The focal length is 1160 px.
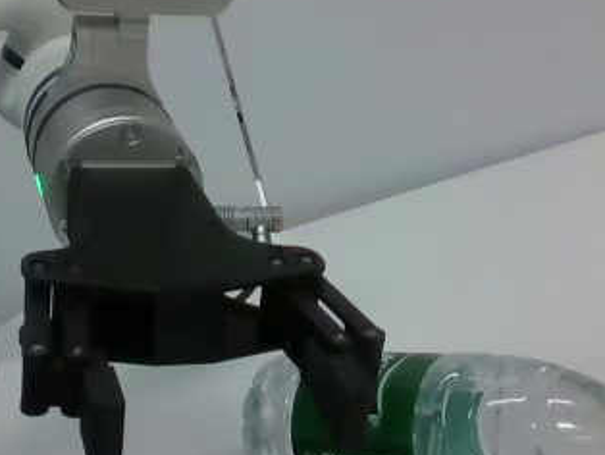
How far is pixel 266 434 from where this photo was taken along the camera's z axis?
1.537ft

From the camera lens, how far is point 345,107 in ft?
2.844

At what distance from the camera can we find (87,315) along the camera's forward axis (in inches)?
13.54

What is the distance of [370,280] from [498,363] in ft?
0.925

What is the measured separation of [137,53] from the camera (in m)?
0.445

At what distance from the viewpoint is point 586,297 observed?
616 mm

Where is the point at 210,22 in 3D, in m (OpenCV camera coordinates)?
(-0.065, -0.148, 0.832)

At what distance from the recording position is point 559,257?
67.8 cm

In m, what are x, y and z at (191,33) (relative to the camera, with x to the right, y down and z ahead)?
(-0.079, -0.139, 0.829)

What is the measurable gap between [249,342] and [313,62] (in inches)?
20.13

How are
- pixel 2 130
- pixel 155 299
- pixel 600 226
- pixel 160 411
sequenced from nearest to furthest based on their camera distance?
pixel 155 299
pixel 160 411
pixel 600 226
pixel 2 130

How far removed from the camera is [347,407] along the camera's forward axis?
343 millimetres

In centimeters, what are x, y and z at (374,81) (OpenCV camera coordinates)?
(5.3, -10.7, 86.5)

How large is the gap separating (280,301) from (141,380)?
311mm

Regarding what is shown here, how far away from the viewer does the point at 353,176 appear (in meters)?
0.883

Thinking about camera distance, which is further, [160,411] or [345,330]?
[160,411]

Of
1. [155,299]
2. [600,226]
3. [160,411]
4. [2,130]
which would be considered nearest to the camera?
[155,299]

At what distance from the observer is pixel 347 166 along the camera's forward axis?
881mm

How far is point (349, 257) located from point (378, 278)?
53 mm

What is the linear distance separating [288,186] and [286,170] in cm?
1.2

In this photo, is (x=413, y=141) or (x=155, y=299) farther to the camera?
(x=413, y=141)

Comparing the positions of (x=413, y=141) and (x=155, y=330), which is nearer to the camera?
(x=155, y=330)

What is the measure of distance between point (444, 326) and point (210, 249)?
0.941 ft
